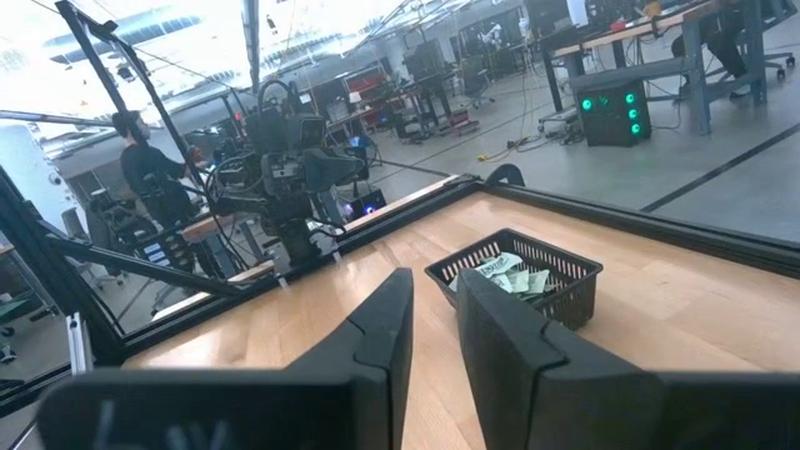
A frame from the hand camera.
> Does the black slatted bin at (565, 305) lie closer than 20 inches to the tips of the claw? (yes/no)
Yes.
